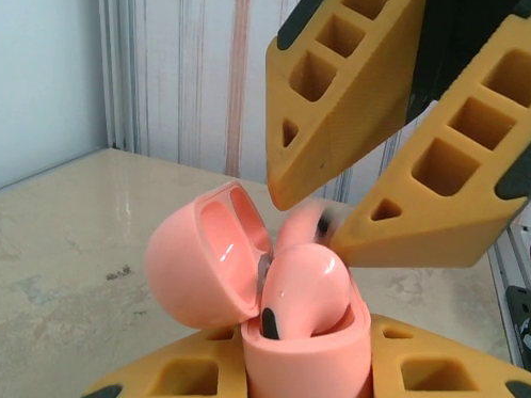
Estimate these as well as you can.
If a bug swapped left and right in a detector, which object would it wrongly call the right one, the lid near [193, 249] or the earbud near [306, 290]?
A: the lid
B: the earbud
Answer: A
Does moving the lid leftward, as the camera sees it, eat into the gap between it and the earbud near [306, 290]?
A: no
B: yes
Answer: A
